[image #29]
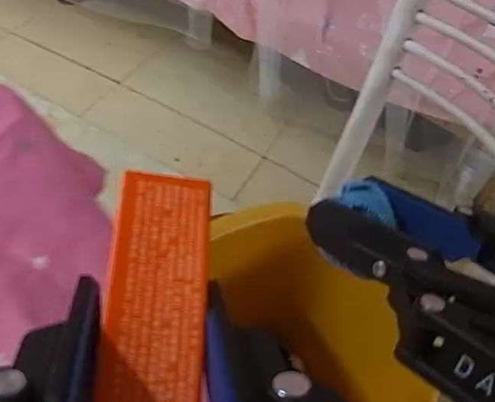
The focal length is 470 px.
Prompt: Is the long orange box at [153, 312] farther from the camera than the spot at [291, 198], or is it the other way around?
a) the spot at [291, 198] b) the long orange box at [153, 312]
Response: a

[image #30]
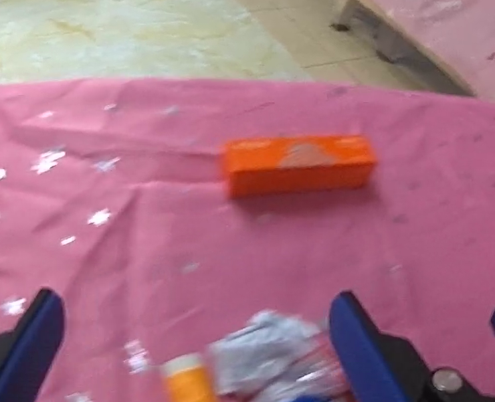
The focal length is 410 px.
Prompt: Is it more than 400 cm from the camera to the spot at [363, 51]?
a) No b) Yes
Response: a

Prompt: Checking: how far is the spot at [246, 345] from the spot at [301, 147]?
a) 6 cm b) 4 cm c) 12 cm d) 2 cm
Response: c

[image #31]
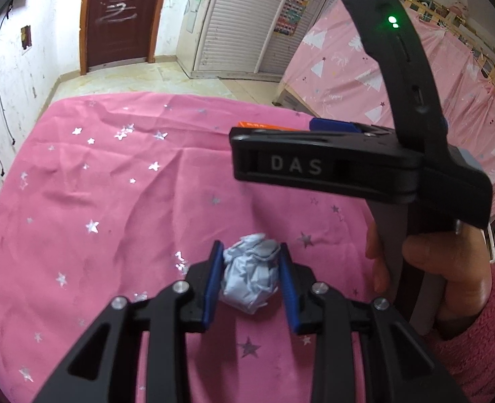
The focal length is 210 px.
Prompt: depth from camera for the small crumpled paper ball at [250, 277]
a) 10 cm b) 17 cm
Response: a

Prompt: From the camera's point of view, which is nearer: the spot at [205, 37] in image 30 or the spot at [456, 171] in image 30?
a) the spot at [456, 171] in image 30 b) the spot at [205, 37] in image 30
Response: a

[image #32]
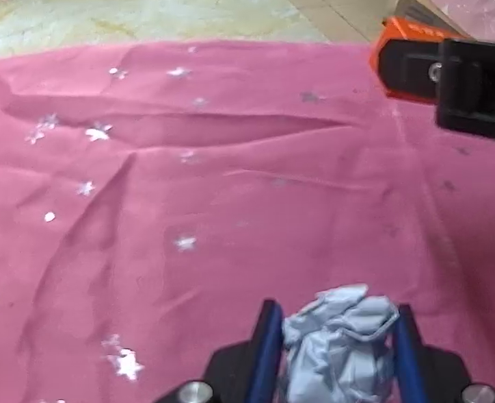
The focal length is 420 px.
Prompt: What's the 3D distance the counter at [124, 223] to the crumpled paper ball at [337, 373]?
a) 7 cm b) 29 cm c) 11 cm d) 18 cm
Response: c

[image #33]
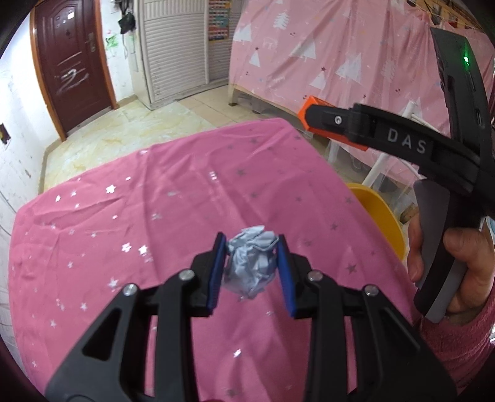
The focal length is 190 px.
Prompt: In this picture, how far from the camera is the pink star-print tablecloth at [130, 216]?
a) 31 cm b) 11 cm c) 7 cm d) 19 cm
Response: d

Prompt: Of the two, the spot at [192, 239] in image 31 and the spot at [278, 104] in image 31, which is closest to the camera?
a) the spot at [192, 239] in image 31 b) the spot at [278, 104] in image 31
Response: a

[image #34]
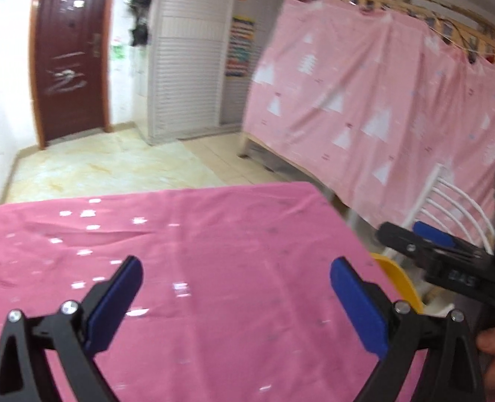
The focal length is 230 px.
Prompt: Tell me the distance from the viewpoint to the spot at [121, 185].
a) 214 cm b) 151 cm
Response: b

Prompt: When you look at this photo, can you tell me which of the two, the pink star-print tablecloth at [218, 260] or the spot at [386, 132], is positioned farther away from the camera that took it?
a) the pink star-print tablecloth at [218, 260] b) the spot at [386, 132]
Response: b

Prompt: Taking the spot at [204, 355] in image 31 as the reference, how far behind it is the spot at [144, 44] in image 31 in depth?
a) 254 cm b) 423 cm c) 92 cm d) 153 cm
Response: d

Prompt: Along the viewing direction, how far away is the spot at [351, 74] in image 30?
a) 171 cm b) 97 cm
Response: a

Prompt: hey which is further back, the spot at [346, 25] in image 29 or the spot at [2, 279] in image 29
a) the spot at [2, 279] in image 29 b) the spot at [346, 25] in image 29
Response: b

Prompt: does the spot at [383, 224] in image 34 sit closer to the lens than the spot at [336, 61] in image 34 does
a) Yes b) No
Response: a

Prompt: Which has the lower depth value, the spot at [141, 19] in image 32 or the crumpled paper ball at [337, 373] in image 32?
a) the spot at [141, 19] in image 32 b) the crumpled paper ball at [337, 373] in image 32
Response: b

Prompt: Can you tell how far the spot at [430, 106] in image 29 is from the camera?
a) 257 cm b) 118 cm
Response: b

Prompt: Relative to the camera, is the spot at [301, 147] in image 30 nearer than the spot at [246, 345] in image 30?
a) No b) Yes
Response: a

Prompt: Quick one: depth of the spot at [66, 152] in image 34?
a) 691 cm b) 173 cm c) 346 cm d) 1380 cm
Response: b

